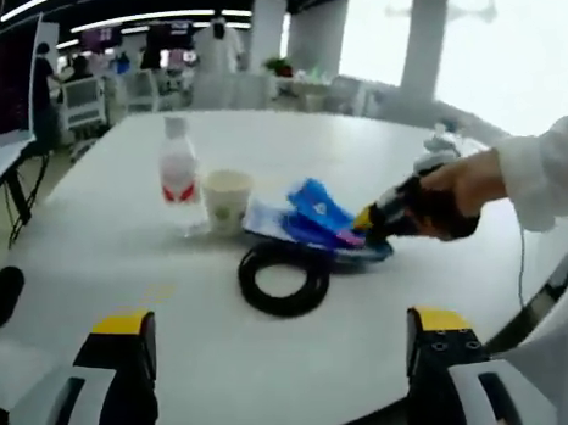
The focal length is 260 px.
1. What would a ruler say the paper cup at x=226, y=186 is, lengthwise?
About 95 mm
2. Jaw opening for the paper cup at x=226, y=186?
About 59 mm
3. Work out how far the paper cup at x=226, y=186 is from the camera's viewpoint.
About 359 mm
